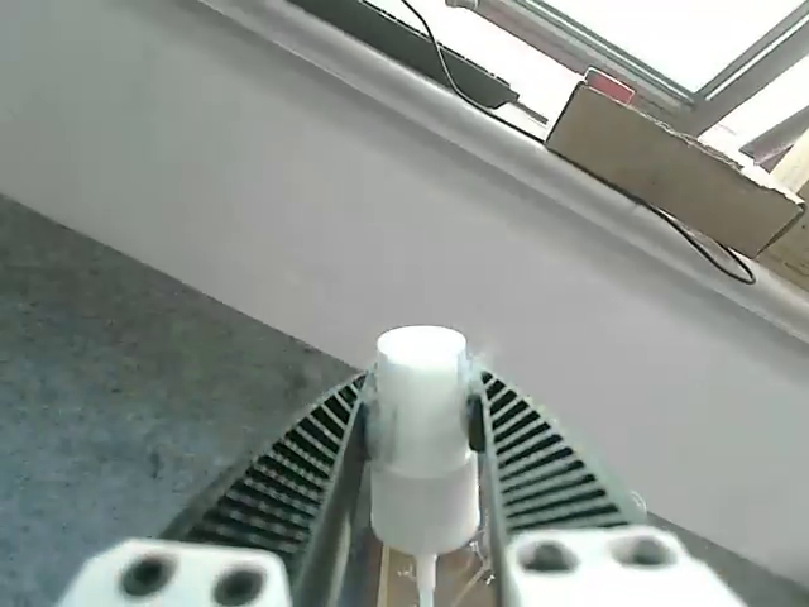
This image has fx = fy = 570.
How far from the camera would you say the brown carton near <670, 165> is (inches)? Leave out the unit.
18
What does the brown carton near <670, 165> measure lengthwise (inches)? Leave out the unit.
8
